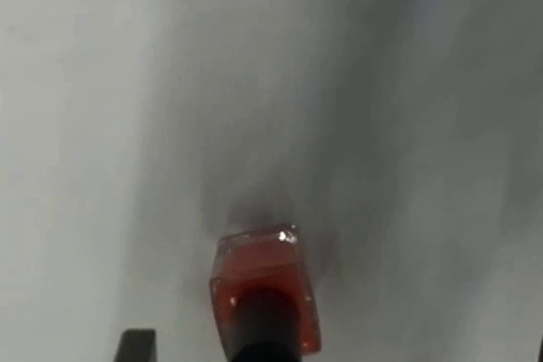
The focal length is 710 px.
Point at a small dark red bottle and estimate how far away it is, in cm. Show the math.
Location: (261, 279)
Edge pixels: (217, 329), (316, 309)
Span in pixels = sqrt((316 - 217)^2 + (329 - 309)^2) = 101 px
Physical span: about 2.7 cm
Depth = focal length * physical span / span in pixels = 710 * 2.7 / 101 = 19.0 cm
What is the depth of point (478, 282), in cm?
23.1
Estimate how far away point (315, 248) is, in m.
0.23
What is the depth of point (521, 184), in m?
0.22
